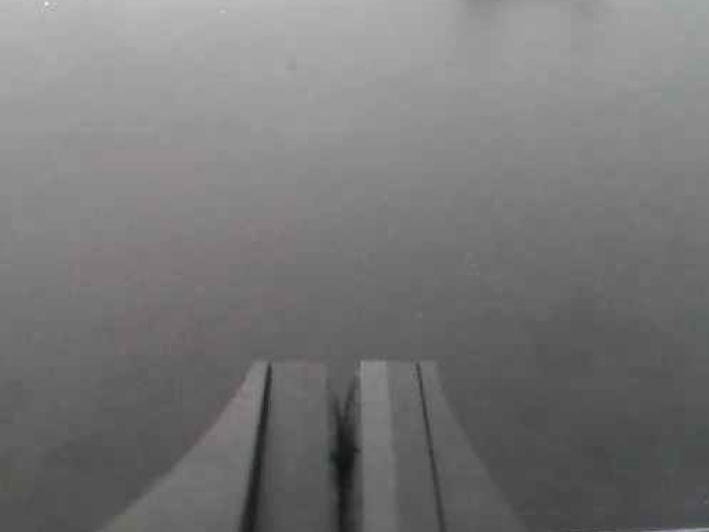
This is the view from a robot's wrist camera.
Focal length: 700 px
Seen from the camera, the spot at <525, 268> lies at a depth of 36 cm.
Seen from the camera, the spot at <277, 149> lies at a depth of 48 cm.
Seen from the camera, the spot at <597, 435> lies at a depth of 28 cm.
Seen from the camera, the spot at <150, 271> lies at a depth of 37 cm.
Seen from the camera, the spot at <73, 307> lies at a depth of 36 cm.
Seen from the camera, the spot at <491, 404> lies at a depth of 29 cm.
